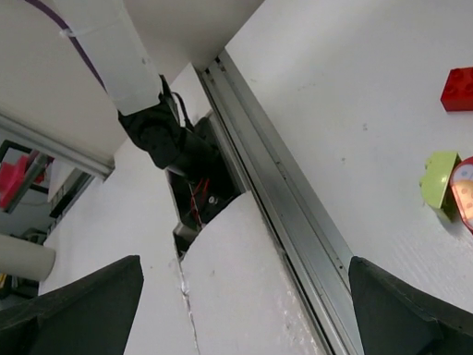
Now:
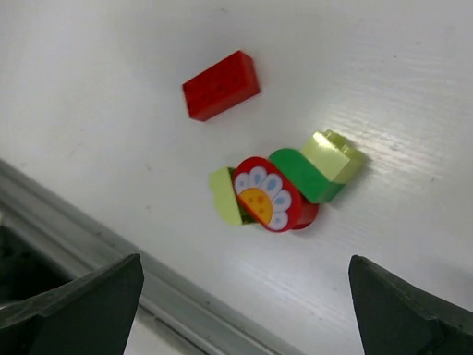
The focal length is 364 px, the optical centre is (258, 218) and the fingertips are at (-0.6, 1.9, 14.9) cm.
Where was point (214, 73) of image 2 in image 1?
out of view
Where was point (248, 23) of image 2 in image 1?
out of view
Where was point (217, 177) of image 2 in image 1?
[440, 158]
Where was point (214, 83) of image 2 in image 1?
out of view
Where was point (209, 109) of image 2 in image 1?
[465, 100]
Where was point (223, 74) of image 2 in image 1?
out of view
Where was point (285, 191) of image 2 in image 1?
out of view
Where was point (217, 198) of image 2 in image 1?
[428, 176]
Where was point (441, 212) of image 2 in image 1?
out of view
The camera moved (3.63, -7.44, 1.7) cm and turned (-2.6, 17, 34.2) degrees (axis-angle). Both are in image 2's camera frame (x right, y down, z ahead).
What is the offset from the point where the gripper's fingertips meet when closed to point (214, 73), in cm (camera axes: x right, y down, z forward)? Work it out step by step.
In image 1: out of view, so can't triangulate
Depth ≈ 29.2 cm
Right of the camera = (x - centre x) · depth / focal length = (214 - 258) · 29.2 / 364 = -3.5 cm
Down from the camera = (y - centre y) · depth / focal length = (73 - 218) · 29.2 / 364 = -11.6 cm
From the fingertips = (right, down, depth) - fingertips = (-3.5, -11.6, 29.2) - (-0.6, 1.9, 14.9) = (-2.9, -13.5, 14.3) cm
Between the fingers? no
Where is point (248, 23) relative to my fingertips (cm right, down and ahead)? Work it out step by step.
In image 1: out of view, so can't triangulate
Depth ≈ 29.8 cm
Right of the camera = (x - centre x) · depth / focal length = (248 - 258) · 29.8 / 364 = -0.8 cm
Down from the camera = (y - centre y) · depth / focal length = (23 - 218) · 29.8 / 364 = -16.0 cm
From the fingertips = (right, down, depth) - fingertips = (-0.8, -16.0, 29.8) - (-0.6, 1.9, 14.9) = (-0.2, -17.9, 14.9) cm
Between the fingers? no
